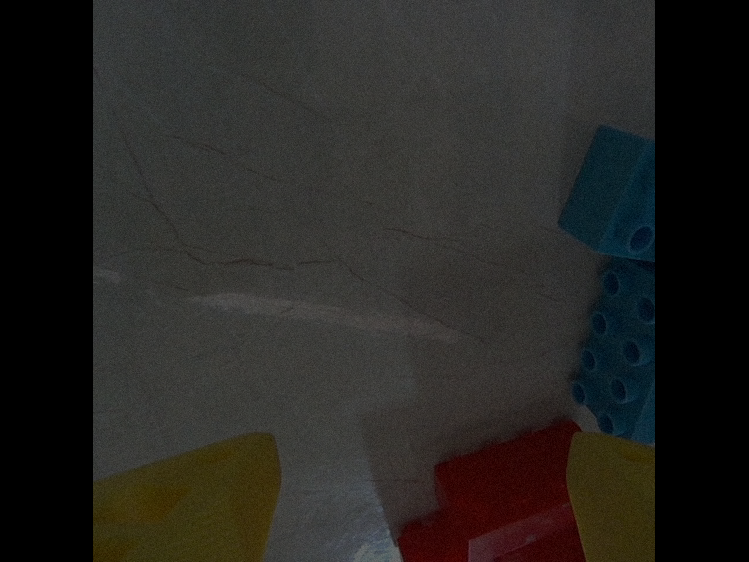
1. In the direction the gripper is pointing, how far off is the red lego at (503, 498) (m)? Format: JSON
{"result_m": 0.045}
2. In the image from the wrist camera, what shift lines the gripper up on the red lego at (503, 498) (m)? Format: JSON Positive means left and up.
{"left_m": -0.029, "up_m": -0.068}
